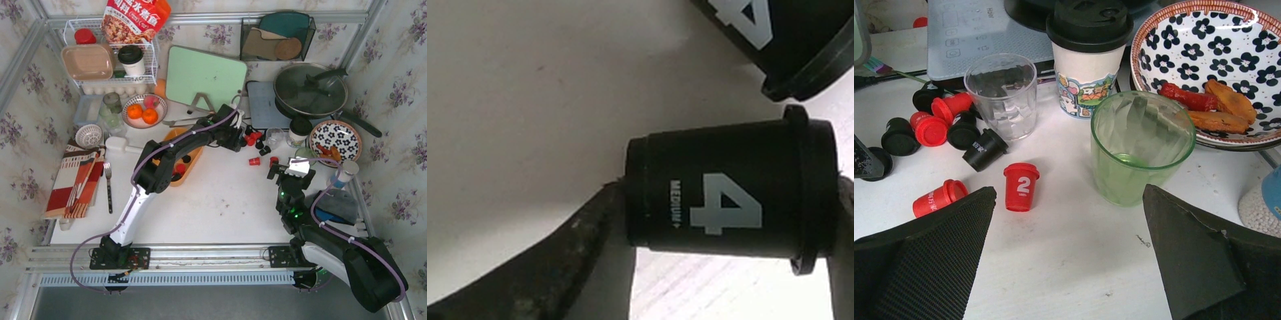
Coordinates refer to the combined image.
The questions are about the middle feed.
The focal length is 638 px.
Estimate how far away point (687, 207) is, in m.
0.13
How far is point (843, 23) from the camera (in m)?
0.12
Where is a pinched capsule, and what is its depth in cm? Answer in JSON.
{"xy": [729, 189], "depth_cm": 12.5}
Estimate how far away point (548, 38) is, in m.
0.14
